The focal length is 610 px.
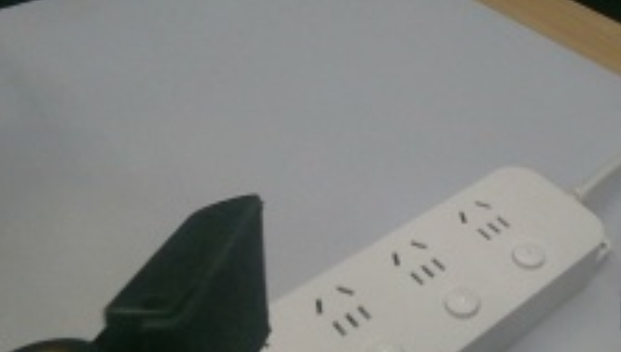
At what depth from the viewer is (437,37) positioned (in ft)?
1.53

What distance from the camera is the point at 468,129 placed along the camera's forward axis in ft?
1.26

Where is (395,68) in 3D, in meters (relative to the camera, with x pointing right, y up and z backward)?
(0.063, 0.078, -0.440)

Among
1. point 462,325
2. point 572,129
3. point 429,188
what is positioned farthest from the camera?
point 572,129

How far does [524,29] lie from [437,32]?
69mm

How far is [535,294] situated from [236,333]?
8.00 inches

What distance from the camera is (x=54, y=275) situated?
0.32 metres

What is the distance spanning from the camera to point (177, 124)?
0.41m

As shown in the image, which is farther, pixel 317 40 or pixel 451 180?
pixel 317 40

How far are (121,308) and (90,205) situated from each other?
30.4 cm

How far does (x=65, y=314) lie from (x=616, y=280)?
0.890ft

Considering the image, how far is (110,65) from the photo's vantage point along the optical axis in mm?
462

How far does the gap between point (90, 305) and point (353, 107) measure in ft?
0.66

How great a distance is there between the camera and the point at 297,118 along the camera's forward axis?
40.4 centimetres

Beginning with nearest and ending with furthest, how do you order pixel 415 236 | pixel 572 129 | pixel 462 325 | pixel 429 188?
pixel 462 325 < pixel 415 236 < pixel 429 188 < pixel 572 129

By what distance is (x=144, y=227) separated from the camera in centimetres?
34.1

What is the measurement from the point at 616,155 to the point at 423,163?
0.395 ft

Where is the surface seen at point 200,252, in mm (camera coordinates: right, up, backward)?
(-15, -10, -84)

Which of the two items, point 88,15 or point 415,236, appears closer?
point 415,236

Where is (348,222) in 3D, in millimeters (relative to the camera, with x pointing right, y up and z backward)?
(22, -25, -334)

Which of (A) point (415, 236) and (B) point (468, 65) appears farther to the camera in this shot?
(B) point (468, 65)

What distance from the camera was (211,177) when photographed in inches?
14.46

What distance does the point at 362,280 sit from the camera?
266 millimetres
